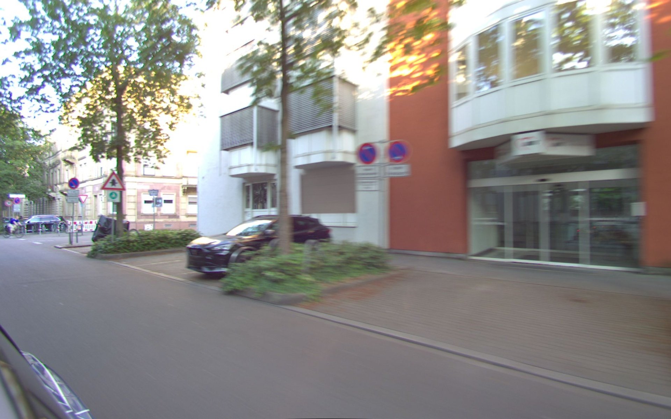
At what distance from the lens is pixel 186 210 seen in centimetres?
3462

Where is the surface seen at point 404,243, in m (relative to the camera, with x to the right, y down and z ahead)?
(2.58, 1.19, 12.07)

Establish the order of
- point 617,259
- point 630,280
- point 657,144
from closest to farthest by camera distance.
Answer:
point 630,280 → point 657,144 → point 617,259

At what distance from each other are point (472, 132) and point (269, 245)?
6.17 metres

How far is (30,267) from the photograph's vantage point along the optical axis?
10451 mm

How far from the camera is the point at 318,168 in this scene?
14.2m

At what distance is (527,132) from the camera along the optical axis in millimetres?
8354

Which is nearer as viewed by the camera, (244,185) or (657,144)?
(657,144)

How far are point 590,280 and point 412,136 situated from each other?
260 inches

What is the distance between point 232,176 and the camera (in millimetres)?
17119

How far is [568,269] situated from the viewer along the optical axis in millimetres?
8814

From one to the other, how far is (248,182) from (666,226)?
15392mm

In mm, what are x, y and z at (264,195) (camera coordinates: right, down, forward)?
(-3828, -756, 20124)

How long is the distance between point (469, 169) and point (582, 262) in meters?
3.92

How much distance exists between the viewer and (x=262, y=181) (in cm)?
1700

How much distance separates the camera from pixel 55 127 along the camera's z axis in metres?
13.8

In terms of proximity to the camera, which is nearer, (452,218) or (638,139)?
(638,139)

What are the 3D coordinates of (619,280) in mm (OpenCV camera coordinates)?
(6040, 1467, 7276)

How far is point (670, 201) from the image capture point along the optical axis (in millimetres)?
7708

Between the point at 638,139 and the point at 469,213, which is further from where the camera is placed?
the point at 469,213

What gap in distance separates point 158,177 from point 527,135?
33.1 m

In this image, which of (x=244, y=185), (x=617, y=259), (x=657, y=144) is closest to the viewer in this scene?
(x=657, y=144)

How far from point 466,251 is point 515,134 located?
3.65m
